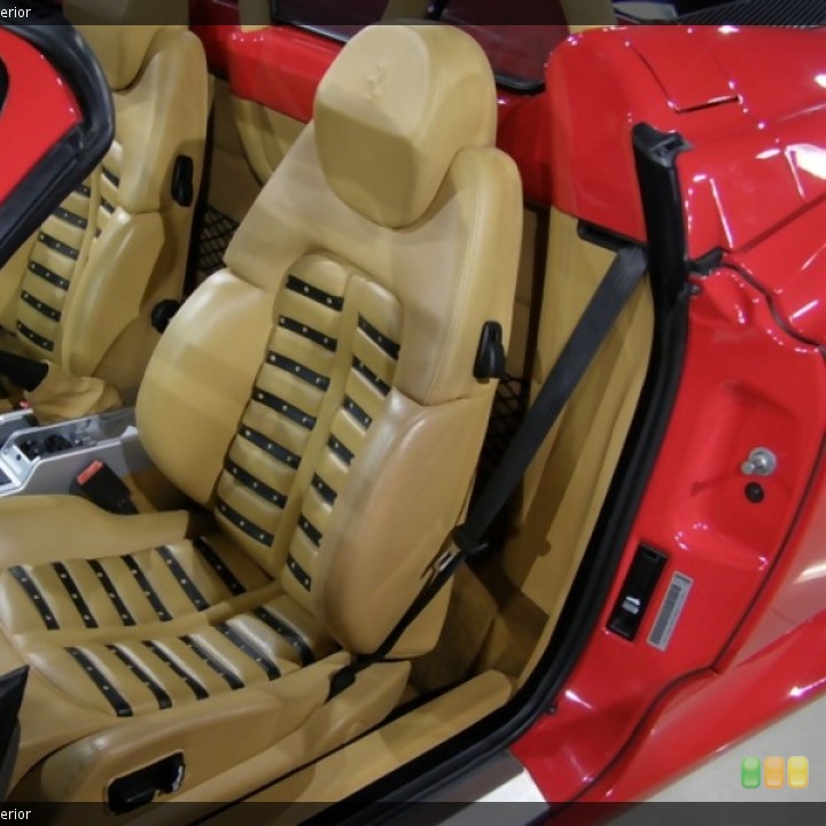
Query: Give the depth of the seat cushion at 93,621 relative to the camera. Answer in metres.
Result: 1.77 m.
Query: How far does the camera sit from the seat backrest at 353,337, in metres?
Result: 1.70 m.
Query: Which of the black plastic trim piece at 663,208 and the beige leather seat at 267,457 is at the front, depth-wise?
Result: The black plastic trim piece.
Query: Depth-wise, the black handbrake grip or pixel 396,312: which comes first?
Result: Pixel 396,312.
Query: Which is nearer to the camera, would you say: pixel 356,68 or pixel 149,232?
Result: Pixel 356,68.
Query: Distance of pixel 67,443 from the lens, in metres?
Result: 2.06 m.
